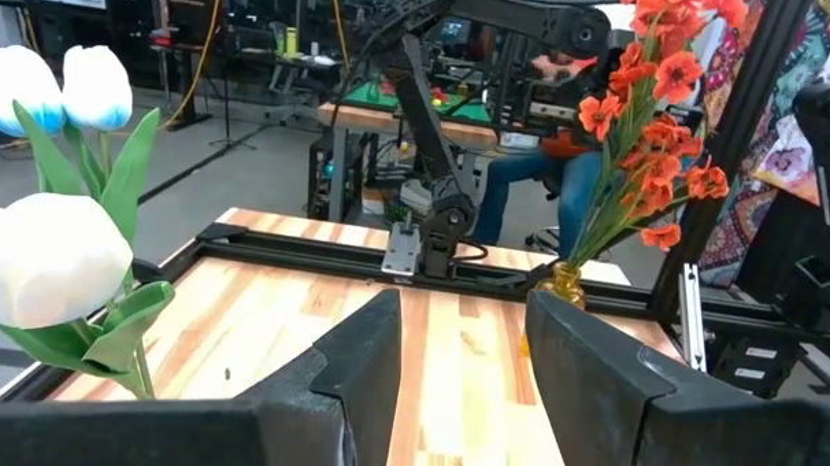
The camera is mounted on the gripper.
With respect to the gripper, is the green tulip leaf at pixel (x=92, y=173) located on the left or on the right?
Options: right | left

left

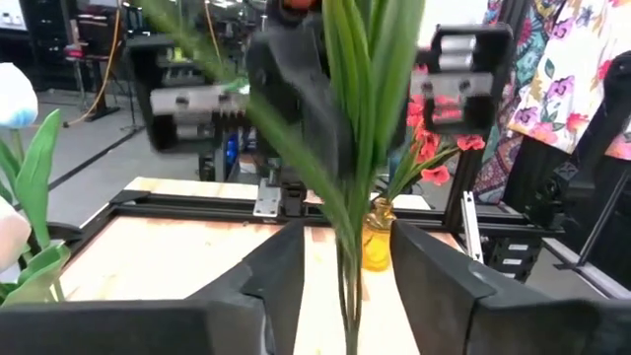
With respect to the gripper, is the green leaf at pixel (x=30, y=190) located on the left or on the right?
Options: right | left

left

